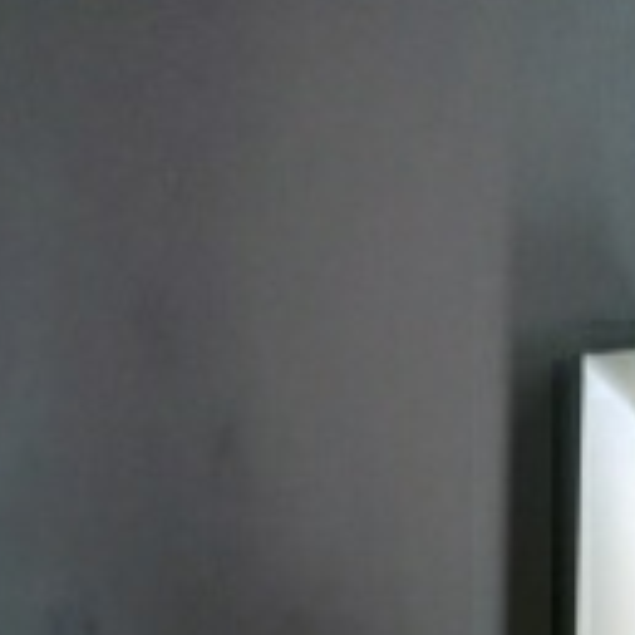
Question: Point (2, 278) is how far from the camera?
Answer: 0.167 meters

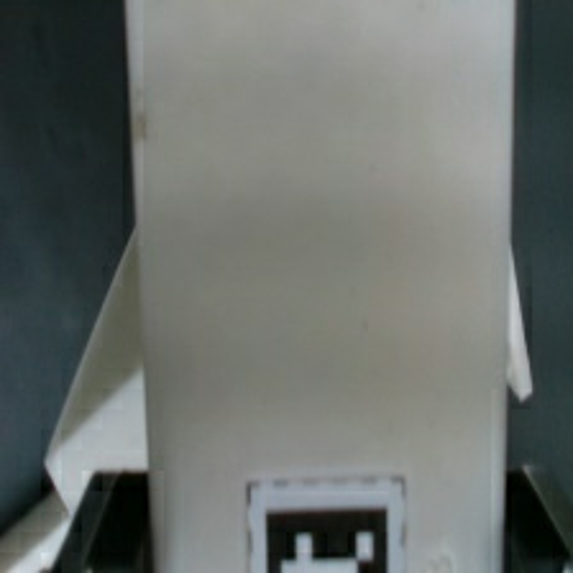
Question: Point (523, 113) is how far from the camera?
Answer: 0.242 meters

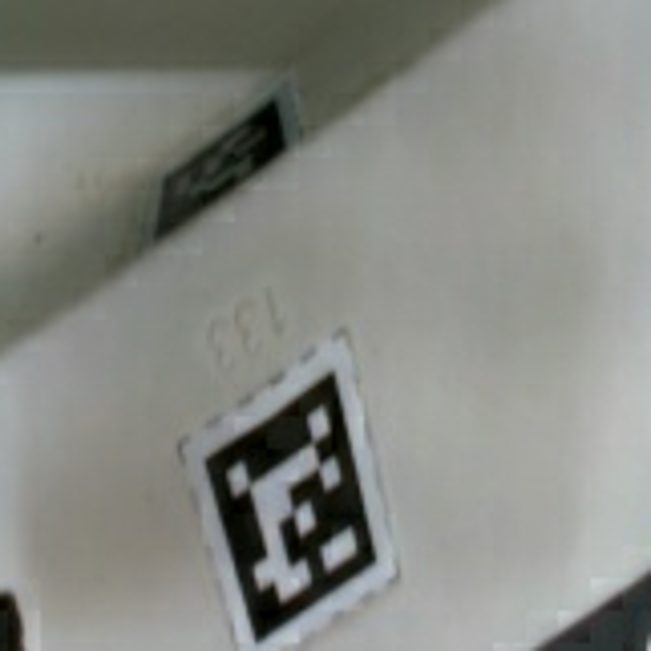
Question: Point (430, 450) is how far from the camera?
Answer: 0.095 meters

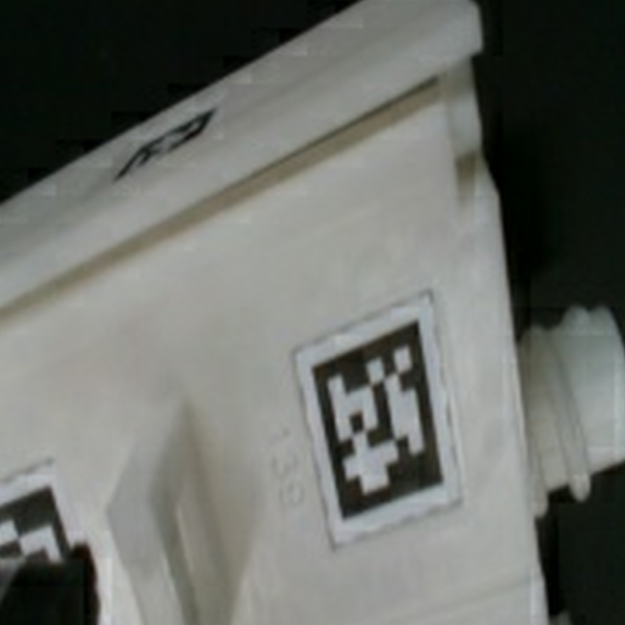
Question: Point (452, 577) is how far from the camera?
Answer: 0.107 meters

